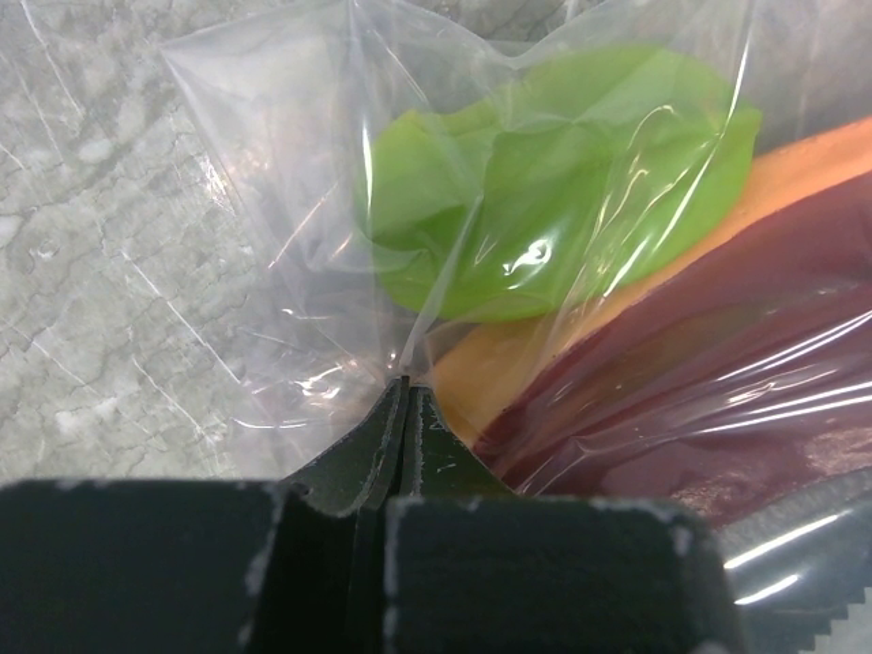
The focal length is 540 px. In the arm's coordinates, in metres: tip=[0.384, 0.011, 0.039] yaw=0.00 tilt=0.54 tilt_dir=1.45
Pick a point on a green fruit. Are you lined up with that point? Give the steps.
Green fruit: pixel (519, 205)
Spot straight below the gripper: (411, 360)
Gap right in the image ≈ 0.031 m
Gap up in the image ≈ 0.050 m
Image right, in the arm's axes = (cos(yaw), sin(yaw)) = (cos(0.00), sin(0.00)) = (1.000, 0.000)
Image up, in the arm's axes = (-sin(yaw), cos(yaw)) = (0.000, 1.000)
Move = gap right * image right + gap up * image up = 0.031 * (1.000, 0.000) + 0.050 * (0.000, 1.000) = (0.031, 0.050) m
Goal = tip + move = (0.384, 0.011) + (0.031, 0.050) = (0.415, 0.061) m
Length of the move = sqrt(0.031^2 + 0.050^2) = 0.059 m
Lined up (within 0.02 m)? 0.059 >= 0.02, so no
